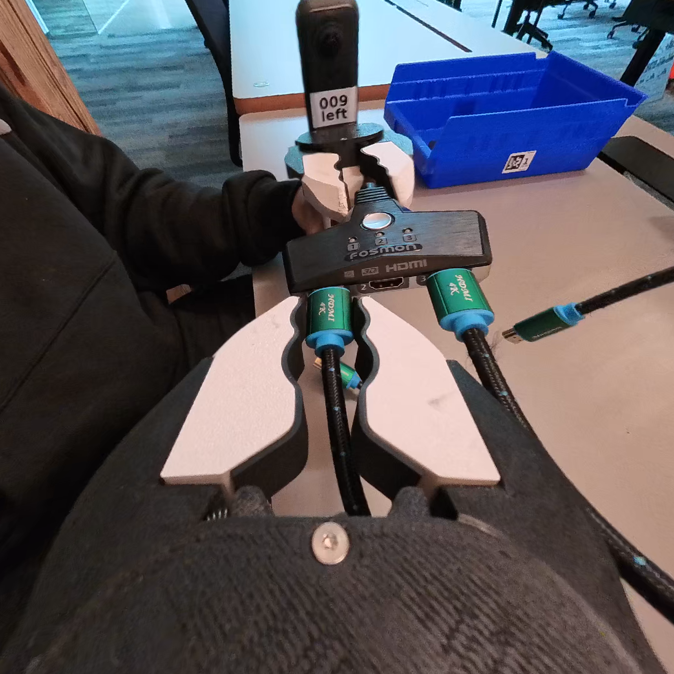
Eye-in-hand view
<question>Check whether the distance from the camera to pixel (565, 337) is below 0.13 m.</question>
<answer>No</answer>
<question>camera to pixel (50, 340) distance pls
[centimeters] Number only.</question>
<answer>22.0</answer>
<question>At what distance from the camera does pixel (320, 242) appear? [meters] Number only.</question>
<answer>0.154</answer>
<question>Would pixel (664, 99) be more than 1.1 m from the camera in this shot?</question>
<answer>Yes</answer>
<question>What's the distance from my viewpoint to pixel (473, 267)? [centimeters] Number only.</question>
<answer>13.9</answer>
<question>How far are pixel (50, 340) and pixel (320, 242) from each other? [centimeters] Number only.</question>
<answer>21.3</answer>
